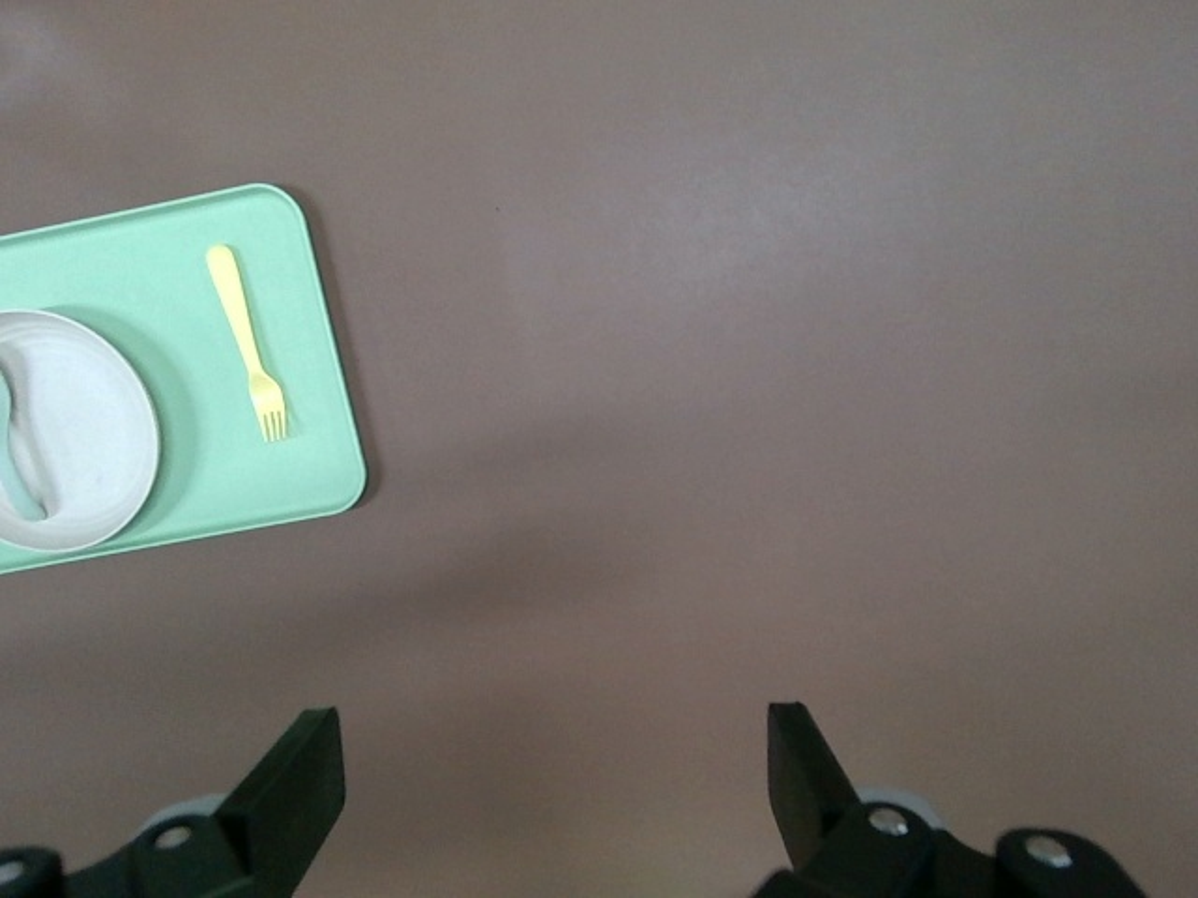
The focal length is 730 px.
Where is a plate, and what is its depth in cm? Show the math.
Position in the image: (83, 423)
Edge pixels: (80, 324), (80, 549)
Apparent size = 549 − 324 = 225 px
Real size ≈ 18.7 cm
Depth = focal length × real size / apparent size = 730 × 18.7 / 225 = 60.7 cm
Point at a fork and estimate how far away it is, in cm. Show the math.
Position in the image: (248, 341)
Edge pixels: (217, 244), (280, 438)
Apparent size = √((280 − 217)² + (438 − 244)²) = 204 px
Real size ≈ 15.9 cm
Depth = focal length × real size / apparent size = 730 × 15.9 / 204 = 56.9 cm
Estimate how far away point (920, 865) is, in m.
0.095
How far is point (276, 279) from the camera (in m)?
0.569
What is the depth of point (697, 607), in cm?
60.9
